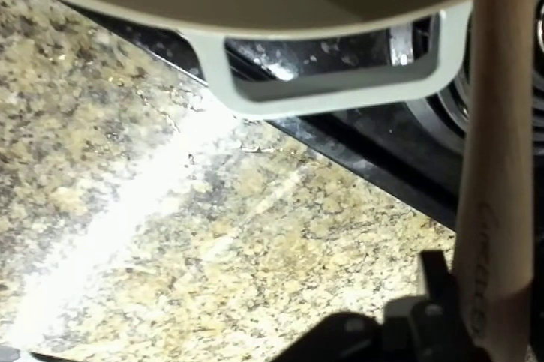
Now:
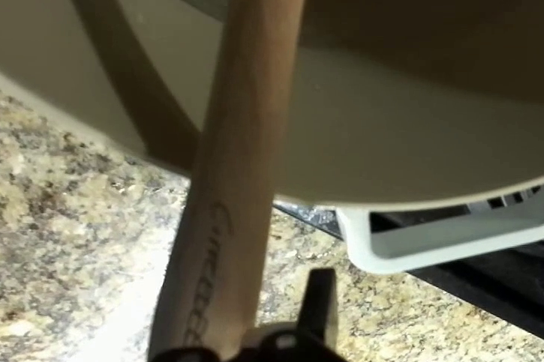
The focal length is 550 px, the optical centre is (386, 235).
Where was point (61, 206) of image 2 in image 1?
out of view
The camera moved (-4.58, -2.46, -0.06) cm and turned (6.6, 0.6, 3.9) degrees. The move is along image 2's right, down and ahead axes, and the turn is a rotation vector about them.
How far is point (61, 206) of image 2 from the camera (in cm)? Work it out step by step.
Same point in image 1: out of view, so can't triangulate
Depth ≈ 32.1 cm
